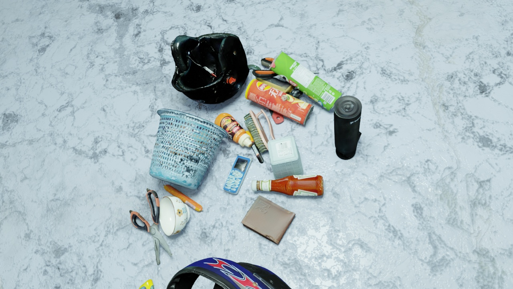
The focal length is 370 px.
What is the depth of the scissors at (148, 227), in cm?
108.5
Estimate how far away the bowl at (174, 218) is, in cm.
107.3
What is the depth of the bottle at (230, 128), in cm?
117.4
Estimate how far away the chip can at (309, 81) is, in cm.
115.0
